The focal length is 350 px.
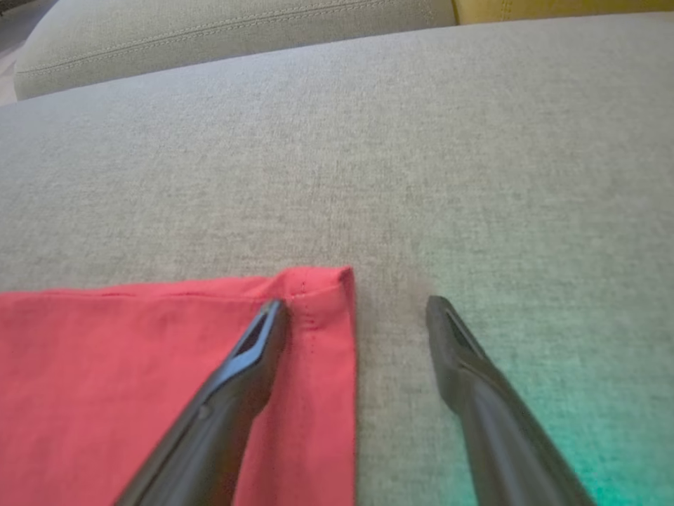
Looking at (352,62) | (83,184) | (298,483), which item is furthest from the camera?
(352,62)

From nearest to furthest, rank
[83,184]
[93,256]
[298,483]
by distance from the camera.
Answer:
[298,483]
[93,256]
[83,184]

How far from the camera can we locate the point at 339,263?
113mm

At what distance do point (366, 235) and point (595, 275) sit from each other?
70 millimetres

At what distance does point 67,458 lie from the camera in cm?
8.8

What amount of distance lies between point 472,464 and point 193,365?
78mm

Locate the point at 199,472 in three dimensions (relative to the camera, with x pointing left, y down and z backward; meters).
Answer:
(0.024, 0.039, -0.059)

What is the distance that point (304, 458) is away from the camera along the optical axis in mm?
80

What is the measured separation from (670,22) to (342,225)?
244mm

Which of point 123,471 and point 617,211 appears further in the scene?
point 617,211

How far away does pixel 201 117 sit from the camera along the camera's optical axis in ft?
0.61

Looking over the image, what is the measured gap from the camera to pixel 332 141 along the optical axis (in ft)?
0.50

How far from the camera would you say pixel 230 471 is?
2.62 inches

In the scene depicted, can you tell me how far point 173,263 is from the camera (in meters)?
0.12

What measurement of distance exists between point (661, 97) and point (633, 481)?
6.26 inches

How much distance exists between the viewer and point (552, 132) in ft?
0.45

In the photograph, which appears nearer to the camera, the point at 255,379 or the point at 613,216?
the point at 255,379

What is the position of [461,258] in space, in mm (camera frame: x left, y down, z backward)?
(-39, 2, -107)

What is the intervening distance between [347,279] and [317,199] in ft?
0.13

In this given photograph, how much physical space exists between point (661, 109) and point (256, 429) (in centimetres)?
19.5

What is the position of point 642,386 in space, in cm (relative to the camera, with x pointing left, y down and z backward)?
(-7.6, 3.3, -7.9)

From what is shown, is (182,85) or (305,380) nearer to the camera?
(305,380)

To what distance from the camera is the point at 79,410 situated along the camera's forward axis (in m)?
0.10
